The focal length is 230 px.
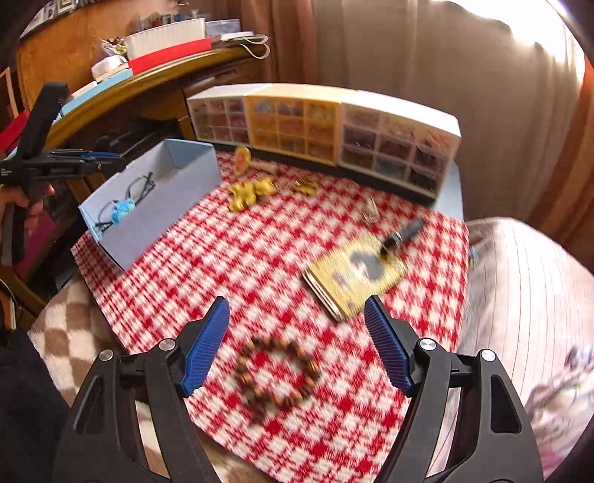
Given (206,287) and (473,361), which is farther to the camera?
(206,287)

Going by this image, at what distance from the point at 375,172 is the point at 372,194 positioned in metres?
0.056

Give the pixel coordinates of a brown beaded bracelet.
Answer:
[277,373]

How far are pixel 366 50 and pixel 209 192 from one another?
874 mm

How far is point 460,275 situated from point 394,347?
0.212 metres

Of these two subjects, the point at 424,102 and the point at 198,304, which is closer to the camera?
the point at 198,304

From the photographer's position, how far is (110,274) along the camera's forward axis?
242 millimetres

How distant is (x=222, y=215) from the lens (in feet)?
0.997

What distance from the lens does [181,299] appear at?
0.221 m

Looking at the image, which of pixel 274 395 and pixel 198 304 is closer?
pixel 274 395

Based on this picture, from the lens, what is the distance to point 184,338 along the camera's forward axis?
0.253 feet

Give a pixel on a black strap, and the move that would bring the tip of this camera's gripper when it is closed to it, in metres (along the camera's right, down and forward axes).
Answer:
(405,234), offset (0.117, -0.042, 0.101)

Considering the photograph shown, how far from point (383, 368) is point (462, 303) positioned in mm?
119

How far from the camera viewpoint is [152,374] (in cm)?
5.3

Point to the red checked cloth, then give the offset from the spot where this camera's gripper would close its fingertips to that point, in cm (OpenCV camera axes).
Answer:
(260, 253), offset (-4.3, -2.1, 12.9)

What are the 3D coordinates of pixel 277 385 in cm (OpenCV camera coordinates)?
(-1.7, 12.4, 16.5)

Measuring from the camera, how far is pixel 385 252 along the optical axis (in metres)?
0.239

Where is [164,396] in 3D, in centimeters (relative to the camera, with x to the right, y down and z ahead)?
(-3.9, 4.6, 4.6)

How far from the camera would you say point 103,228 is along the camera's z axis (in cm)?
30.0

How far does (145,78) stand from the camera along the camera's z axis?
1.037ft
